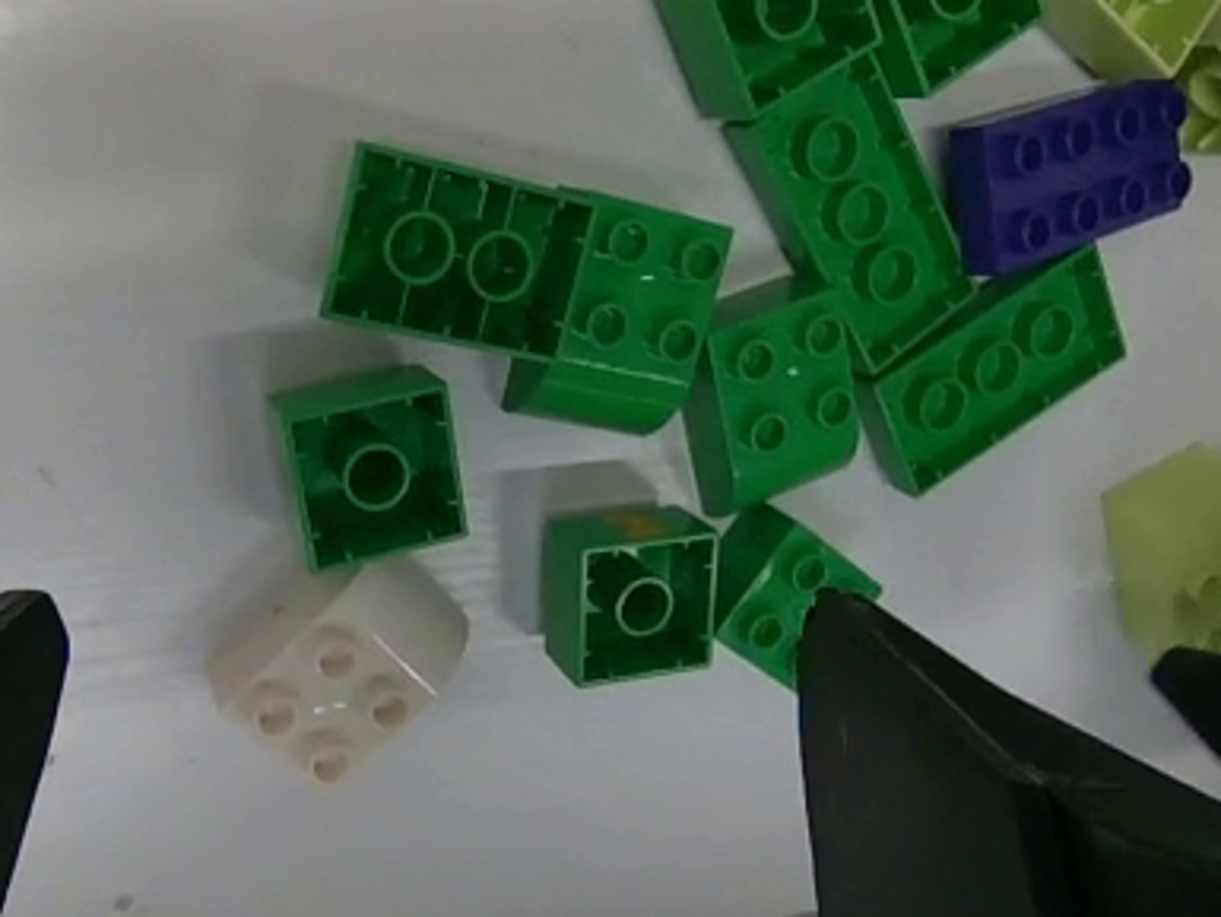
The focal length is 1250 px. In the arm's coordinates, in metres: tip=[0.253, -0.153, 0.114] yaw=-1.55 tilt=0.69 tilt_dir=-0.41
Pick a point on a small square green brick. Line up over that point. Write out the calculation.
Small square green brick: pixel (369, 448)
Going straight down, the gripper lands at: (236, 441)
Offset right in the picture ≈ 0.021 m
Offset up in the picture ≈ 0.003 m
Picture right, in the arm's axes = (cos(yaw), sin(yaw)) = (cos(-1.55), sin(-1.55)) = (0.021, -1.000)
Picture up, in the arm's axes = (-sin(yaw), cos(yaw)) = (1.000, 0.021)
Move = offset right × picture right + offset up × picture up = 0.021 × (0.021, -1.000) + 0.003 × (1.000, 0.021) = (0.003, -0.021) m
New position = tip + move = (0.253, -0.153) + (0.003, -0.021) = (0.256, -0.174) m
Distance to move = √(0.003² + (-0.021)²) = 0.021 m
Lined up to begin with (within 0.02 m)? 0.021 ≥ 0.02, so no
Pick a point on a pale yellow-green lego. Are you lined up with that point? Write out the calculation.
Pale yellow-green lego: pixel (1187, 525)
Going straight down, the gripper lands at: (236, 441)
Offset right in the picture ≈ 0.232 m
Offset up in the picture ≈ -0.034 m
Picture right, in the arm's axes = (cos(yaw), sin(yaw)) = (cos(-1.55), sin(-1.55)) = (0.021, -1.000)
Picture up, in the arm's axes = (-sin(yaw), cos(yaw)) = (1.000, 0.021)
Move = offset right × picture right + offset up × picture up = 0.232 × (0.021, -1.000) + (-0.034) × (1.000, 0.021) = (-0.029, -0.233) m
New position = tip + move = (0.253, -0.153) + (-0.029, -0.233) = (0.224, -0.386) m
Distance to move = √((-0.029)² + (-0.233)²) = 0.235 m
Lined up (within 0.02 m)? 0.235 ≥ 0.02, so no
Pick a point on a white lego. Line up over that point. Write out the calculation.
White lego: pixel (350, 652)
Going straight down, the gripper lands at: (236, 441)
Offset right in the picture ≈ 0.018 m
Offset up in the picture ≈ -0.039 m
Picture right, in the arm's axes = (cos(yaw), sin(yaw)) = (cos(-1.55), sin(-1.55)) = (0.021, -1.000)
Picture up, in the arm's axes = (-sin(yaw), cos(yaw)) = (1.000, 0.021)
Move = offset right × picture right + offset up × picture up = 0.018 × (0.021, -1.000) + (-0.039) × (1.000, 0.021) = (-0.039, -0.019) m
New position = tip + move = (0.253, -0.153) + (-0.039, -0.019) = (0.214, -0.172) m
Distance to move = √((-0.039)² + (-0.019)²) = 0.043 m
Lined up to begin with (within 0.02 m)? 0.043 ≥ 0.02, so no
